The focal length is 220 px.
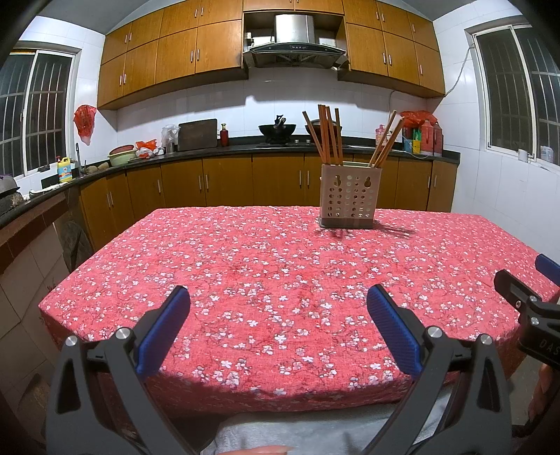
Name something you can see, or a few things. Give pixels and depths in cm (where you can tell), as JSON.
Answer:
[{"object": "pale grey towel-like fabric", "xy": [315, 430]}, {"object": "whole table", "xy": [280, 265], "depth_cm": 34.5}]

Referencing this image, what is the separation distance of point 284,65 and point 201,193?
4.791 ft

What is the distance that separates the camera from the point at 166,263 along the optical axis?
0.345 meters

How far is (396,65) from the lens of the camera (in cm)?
134.2

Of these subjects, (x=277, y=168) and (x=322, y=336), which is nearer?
(x=322, y=336)

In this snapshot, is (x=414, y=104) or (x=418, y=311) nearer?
(x=418, y=311)

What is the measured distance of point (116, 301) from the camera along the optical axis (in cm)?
23.8

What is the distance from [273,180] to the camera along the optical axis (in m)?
1.588

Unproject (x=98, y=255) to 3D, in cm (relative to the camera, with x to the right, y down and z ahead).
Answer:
(-40.0, 6.0, 35.0)

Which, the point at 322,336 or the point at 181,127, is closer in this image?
the point at 322,336

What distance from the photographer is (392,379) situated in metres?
0.148

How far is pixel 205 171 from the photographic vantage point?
154.2cm

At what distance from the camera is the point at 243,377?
16.5 centimetres

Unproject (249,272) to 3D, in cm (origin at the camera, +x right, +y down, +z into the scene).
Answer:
(-4.7, 6.8, 32.9)

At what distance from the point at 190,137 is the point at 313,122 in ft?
3.973

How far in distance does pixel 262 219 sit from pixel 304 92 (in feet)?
6.093

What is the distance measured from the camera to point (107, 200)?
129.5 centimetres

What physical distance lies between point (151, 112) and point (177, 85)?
504 mm
